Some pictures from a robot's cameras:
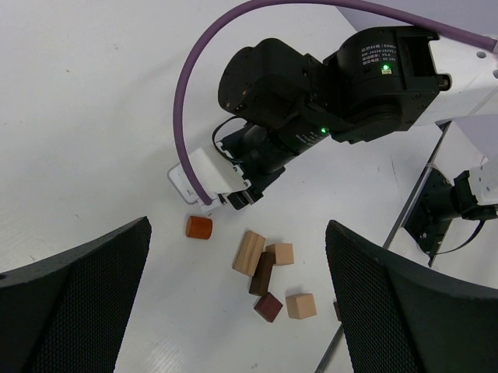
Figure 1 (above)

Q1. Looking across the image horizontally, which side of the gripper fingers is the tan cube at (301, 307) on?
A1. Right

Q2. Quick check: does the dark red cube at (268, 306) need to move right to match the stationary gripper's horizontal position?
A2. No

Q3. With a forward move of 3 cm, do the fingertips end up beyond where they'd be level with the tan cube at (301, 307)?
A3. No

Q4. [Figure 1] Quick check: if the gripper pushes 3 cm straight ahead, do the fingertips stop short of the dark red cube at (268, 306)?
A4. Yes

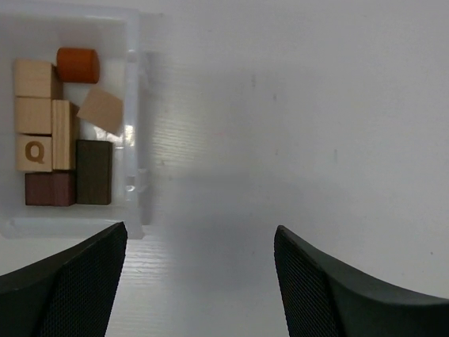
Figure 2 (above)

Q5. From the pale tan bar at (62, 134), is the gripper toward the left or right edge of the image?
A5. Right

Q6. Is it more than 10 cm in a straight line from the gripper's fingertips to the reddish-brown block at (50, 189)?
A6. Yes

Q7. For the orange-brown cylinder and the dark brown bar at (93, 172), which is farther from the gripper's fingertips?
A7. The orange-brown cylinder

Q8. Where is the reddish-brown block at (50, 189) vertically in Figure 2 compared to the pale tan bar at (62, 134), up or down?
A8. Down

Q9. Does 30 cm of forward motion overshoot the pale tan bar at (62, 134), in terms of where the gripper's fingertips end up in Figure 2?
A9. Yes

